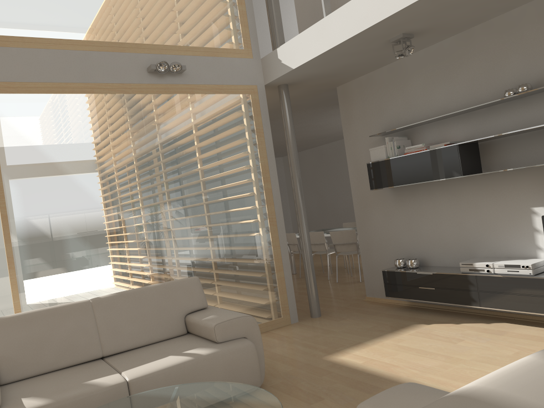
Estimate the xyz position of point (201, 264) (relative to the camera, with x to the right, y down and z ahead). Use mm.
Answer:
(-714, 610, 4982)

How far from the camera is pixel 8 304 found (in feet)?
13.4

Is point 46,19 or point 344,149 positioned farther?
point 344,149

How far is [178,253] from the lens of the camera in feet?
15.9

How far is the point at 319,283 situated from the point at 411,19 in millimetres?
4755

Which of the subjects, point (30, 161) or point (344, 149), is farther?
point (344, 149)

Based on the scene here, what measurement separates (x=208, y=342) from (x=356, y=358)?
127cm

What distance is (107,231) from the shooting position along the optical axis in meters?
4.52

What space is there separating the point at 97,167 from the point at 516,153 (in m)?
3.75

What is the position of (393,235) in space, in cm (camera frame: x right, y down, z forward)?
(140, 36, 567)

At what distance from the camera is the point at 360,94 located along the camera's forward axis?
584cm

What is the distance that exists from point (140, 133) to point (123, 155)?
28cm

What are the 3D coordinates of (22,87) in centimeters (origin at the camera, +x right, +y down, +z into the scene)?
(-215, -100, 424)

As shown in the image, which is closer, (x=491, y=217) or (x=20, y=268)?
(x=20, y=268)

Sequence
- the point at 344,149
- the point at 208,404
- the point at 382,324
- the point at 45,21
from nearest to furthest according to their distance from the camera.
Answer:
the point at 208,404 < the point at 45,21 < the point at 382,324 < the point at 344,149

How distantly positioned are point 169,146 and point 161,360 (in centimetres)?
233

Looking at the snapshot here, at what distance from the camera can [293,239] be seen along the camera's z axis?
8.84m

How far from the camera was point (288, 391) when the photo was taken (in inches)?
139

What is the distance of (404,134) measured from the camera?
5.36m

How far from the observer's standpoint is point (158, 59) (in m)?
4.92

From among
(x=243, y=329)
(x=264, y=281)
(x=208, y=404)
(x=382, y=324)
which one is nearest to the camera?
(x=208, y=404)

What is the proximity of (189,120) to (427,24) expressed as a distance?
2422 millimetres

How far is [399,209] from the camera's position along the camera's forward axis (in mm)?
5540
